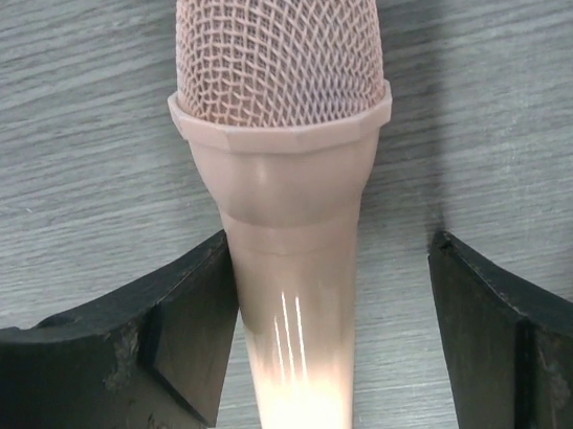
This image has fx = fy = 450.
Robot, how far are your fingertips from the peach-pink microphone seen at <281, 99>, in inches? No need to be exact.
3 in
